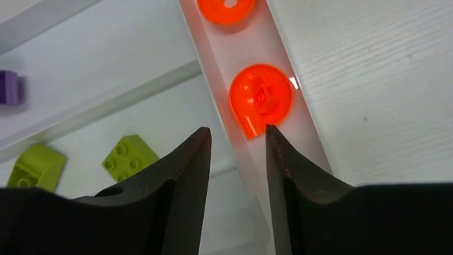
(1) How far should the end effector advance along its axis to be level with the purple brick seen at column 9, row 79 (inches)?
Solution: Approximately 4.1 in.
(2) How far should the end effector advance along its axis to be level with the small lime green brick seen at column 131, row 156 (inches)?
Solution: Approximately 1.3 in.
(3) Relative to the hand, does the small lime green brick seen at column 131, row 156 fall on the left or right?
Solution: I'm going with left.
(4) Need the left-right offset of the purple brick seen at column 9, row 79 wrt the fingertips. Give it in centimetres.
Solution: 20.9 cm left.
